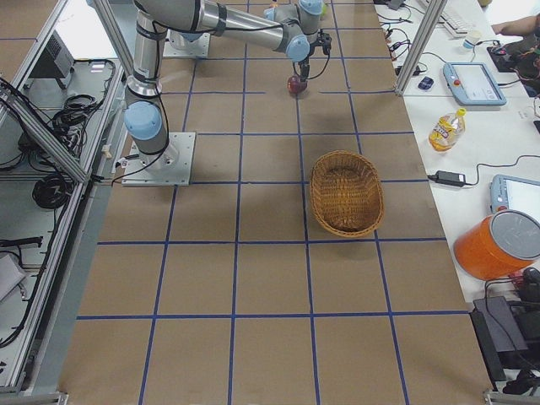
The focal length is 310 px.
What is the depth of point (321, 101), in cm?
139.2
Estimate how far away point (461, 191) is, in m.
1.25
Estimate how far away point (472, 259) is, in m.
1.02
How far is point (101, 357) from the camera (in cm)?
89.0
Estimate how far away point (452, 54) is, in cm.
167.0
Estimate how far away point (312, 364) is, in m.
0.88
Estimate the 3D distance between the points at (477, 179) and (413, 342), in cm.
75.2
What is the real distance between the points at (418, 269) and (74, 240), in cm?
193.5
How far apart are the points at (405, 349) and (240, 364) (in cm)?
47.5
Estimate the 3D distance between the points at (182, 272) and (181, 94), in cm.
82.0
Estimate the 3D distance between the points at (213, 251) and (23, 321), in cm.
124.4
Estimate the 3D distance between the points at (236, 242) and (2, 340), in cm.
136.9
